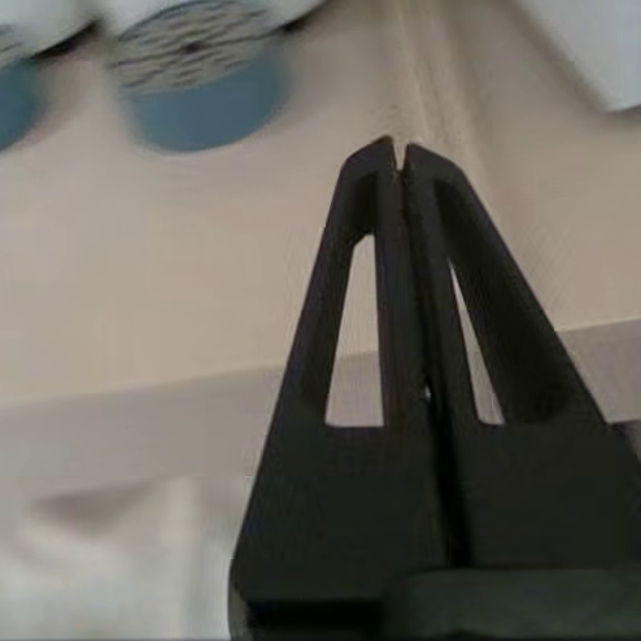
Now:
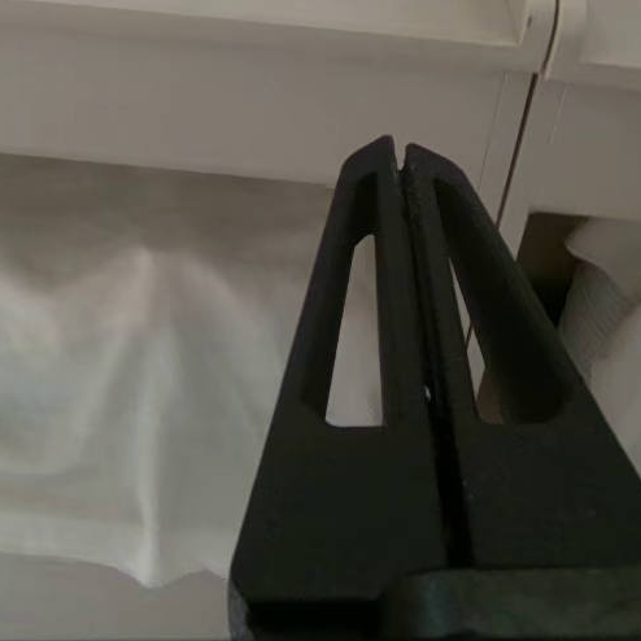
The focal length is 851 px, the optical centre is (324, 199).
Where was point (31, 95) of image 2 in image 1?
[0, 471]
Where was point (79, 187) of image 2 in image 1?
hidden
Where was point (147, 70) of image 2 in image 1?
[97, 432]
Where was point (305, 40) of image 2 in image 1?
[237, 381]
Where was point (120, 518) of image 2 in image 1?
out of view
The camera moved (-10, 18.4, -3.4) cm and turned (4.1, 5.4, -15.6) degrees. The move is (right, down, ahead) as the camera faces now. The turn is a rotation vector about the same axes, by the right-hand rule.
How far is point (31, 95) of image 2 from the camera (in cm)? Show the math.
Match in image 1: (0, 471)
Lens distortion: small
Corrected for the turn = (0, 471) rotated by (-4.1, -5.4, 15.6) degrees = (-179, 437)
Disparity in y = 437 - 95 = 342 px
Pixels from centre = 437 - 199 = 238 px
Depth = (focal length · move down - pixels from centre · move ahead) / disparity = (851 · 18.4 - 238 · (-3.4)) / 342 = (15658.4 - (-809.2)) / 342 = 16467.6 / 342 = 48.2 cm
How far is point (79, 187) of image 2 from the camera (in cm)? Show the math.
Match in image 1: hidden, so can't triangulate
Estimated depth ≈ 76.3 cm
